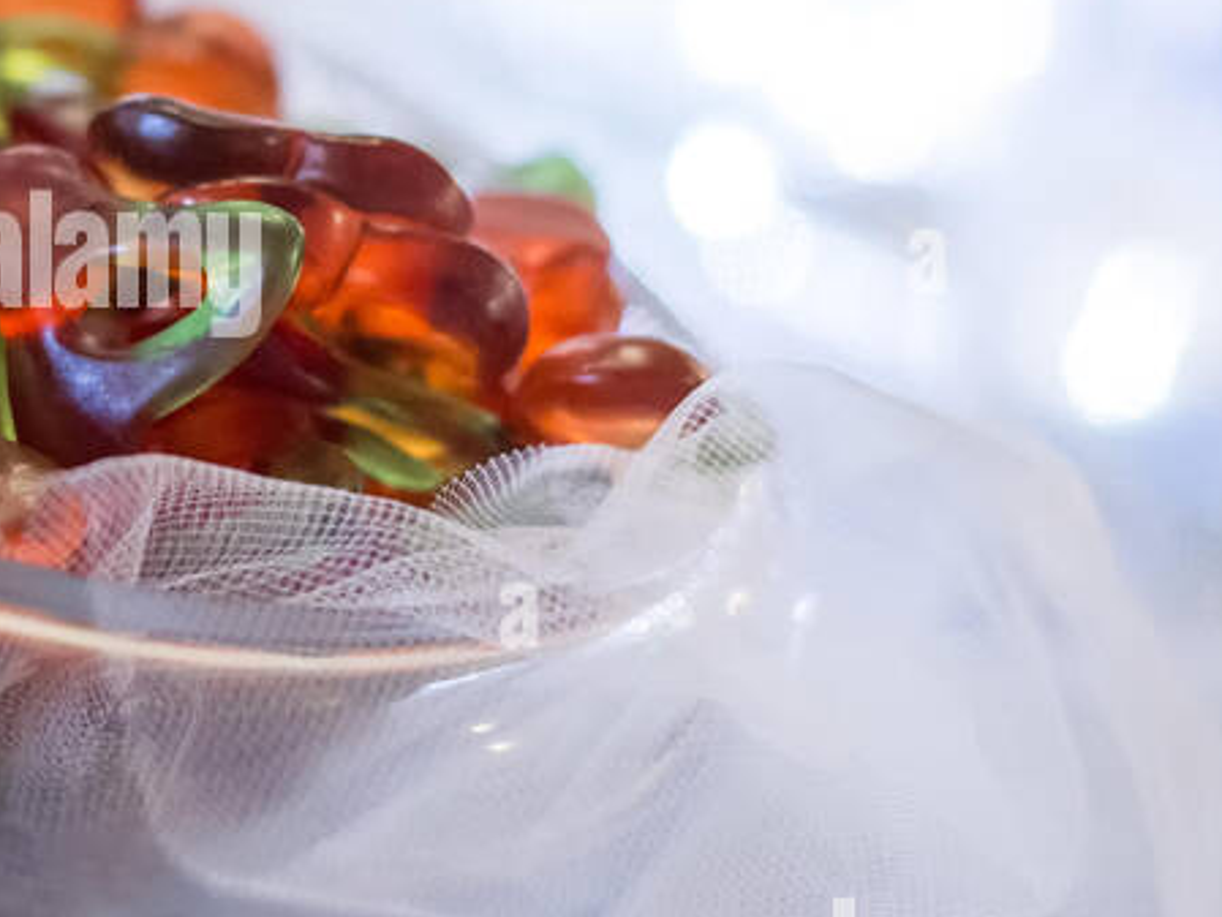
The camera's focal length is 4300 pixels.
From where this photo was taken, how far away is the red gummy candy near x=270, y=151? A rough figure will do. 31 cm
